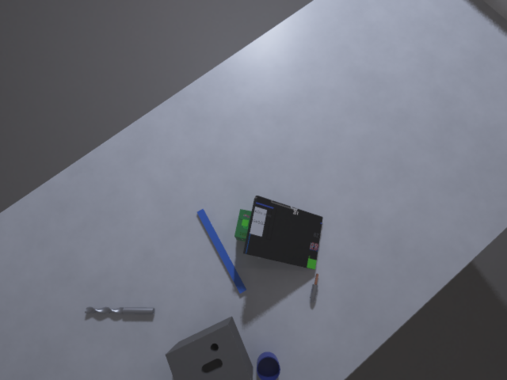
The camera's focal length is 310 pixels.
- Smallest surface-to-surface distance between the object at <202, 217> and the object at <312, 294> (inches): 4.1in
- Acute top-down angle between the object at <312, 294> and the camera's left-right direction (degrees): 76 deg
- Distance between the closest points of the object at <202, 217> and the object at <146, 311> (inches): 5.1in
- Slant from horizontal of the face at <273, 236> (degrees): 30 deg
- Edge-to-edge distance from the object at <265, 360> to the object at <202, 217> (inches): 3.8in
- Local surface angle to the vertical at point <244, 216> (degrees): 90 deg
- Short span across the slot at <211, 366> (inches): 0.5in
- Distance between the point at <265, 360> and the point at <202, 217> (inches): 9.7in
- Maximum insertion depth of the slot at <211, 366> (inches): 0.5in
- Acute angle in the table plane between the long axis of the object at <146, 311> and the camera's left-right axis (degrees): 1 deg
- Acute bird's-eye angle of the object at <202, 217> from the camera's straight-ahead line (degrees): 29 deg
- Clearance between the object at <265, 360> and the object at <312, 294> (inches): 3.8in
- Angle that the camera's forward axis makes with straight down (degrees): 14 deg
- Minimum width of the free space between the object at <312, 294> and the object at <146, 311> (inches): 9.9in
